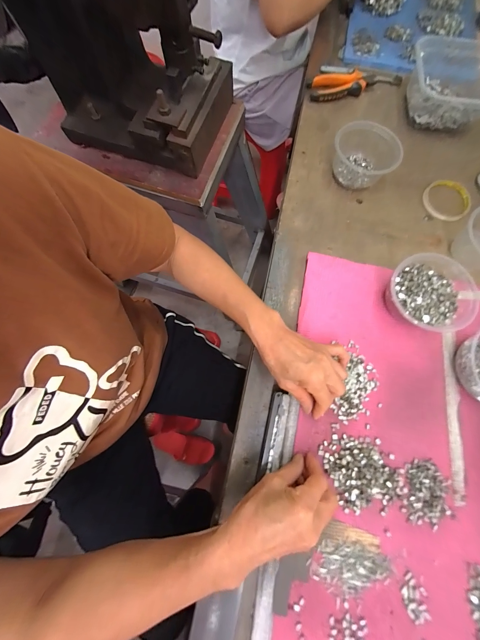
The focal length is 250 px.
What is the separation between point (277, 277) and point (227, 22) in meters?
0.738

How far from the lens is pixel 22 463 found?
25.3 cm

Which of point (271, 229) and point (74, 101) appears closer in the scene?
point (74, 101)

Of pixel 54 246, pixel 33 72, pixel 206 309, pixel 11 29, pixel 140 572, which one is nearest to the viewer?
pixel 54 246

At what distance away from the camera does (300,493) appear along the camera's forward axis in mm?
270

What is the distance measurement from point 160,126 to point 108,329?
0.371 meters

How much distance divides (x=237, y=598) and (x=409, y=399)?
32.6cm

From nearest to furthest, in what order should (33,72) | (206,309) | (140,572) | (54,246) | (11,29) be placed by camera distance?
(54,246) < (140,572) < (11,29) < (33,72) < (206,309)

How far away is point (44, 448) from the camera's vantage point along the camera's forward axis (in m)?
0.269

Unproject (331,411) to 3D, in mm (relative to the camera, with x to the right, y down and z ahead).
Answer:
(129, 124, 355)

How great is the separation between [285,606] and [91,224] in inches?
18.34

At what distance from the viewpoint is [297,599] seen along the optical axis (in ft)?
1.022

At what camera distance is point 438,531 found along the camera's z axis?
0.325 m

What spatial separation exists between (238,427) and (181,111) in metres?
0.538

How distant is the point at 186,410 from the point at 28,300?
1.492 feet

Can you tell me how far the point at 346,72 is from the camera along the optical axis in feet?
1.561

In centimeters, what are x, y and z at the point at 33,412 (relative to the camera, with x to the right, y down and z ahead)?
(-19.7, 8.6, 25.0)

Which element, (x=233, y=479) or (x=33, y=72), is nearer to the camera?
(x=233, y=479)

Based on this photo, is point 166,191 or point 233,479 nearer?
point 233,479

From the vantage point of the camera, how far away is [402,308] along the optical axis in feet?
1.121

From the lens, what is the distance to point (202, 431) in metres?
1.030

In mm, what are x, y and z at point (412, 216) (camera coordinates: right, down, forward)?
(322, -196, 435)

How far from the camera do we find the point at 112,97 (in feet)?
1.418
